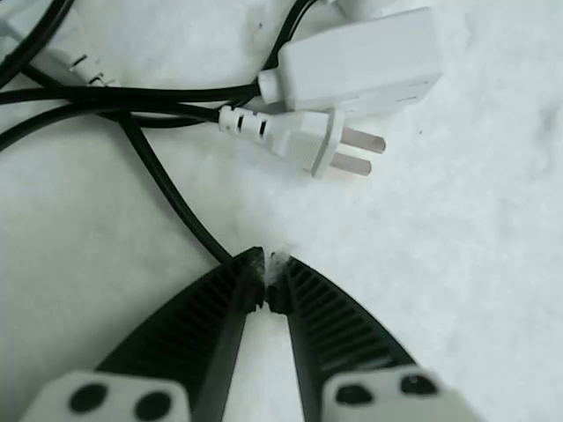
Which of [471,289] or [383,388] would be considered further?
[471,289]

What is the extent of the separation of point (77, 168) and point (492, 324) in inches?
6.11

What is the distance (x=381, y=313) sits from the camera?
139 millimetres

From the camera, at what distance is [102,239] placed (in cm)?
13.6

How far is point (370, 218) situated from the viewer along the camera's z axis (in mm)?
142

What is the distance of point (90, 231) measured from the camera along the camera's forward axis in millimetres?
136

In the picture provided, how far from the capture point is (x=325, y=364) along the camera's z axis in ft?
0.28

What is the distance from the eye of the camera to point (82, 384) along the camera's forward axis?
0.07m

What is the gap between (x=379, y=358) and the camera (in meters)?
0.09

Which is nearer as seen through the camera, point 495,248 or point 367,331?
point 367,331

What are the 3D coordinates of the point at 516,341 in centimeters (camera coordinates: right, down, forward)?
(8.4, 4.6, 14.0)

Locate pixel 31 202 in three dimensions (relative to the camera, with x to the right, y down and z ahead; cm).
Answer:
(-8.4, -0.3, 13.6)

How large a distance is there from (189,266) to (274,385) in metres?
0.05

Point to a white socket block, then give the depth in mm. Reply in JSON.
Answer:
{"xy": [361, 62], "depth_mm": 127}

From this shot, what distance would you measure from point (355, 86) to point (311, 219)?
1.85 inches

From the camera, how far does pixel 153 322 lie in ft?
0.32

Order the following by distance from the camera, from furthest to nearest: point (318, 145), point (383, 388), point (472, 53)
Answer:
point (472, 53)
point (318, 145)
point (383, 388)

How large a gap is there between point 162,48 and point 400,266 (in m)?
0.12
